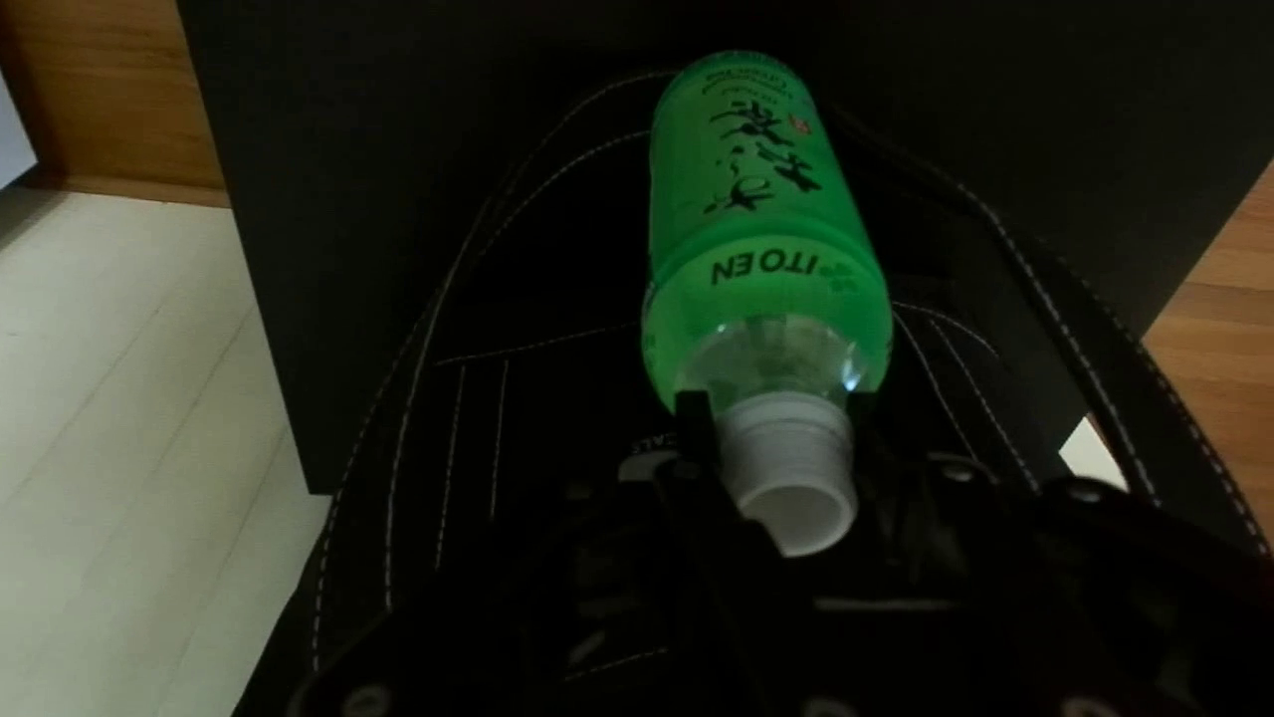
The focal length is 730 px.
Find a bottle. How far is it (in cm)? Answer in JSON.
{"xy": [767, 320], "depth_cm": 17.3}
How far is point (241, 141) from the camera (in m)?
0.40
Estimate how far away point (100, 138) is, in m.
0.81
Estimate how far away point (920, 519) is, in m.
0.12
